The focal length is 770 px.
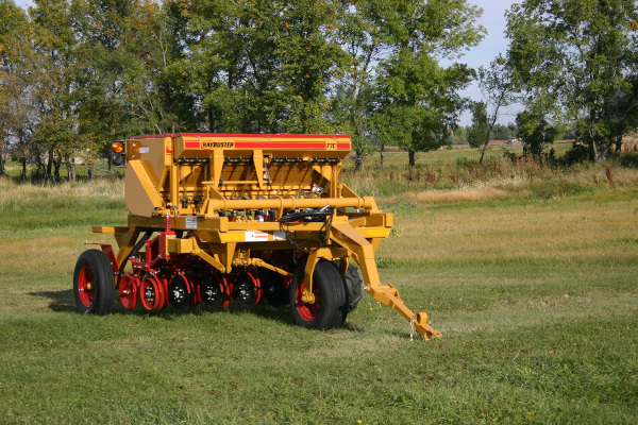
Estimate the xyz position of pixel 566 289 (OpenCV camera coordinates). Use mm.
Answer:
(4098, 1278, 12750)

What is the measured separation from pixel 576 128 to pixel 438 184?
12127 millimetres

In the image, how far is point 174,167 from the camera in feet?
35.7

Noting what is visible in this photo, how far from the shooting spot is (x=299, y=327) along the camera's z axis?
32.5 feet

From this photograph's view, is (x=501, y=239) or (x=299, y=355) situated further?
(x=501, y=239)

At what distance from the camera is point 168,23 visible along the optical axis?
52.5m

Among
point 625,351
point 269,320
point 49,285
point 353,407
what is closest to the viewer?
point 353,407

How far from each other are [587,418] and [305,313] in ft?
15.6

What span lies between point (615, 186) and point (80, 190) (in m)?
25.2

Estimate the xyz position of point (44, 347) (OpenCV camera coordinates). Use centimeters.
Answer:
(-326, 161, 912)

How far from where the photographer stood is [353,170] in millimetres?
42812

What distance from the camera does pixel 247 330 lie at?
990 cm

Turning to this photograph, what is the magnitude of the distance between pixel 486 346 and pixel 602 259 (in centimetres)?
926

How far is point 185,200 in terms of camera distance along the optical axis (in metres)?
11.1

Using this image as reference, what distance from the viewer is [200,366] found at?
7910mm

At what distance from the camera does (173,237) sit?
1052 cm

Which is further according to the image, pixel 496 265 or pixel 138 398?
pixel 496 265

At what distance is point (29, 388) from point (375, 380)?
3231 mm

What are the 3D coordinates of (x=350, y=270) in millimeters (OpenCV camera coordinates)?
(434, 802, 10648)

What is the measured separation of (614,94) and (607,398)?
39.8 m

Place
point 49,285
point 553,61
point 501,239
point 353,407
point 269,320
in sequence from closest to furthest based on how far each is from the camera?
point 353,407
point 269,320
point 49,285
point 501,239
point 553,61

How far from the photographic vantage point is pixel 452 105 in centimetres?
5234

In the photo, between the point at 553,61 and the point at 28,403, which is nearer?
the point at 28,403
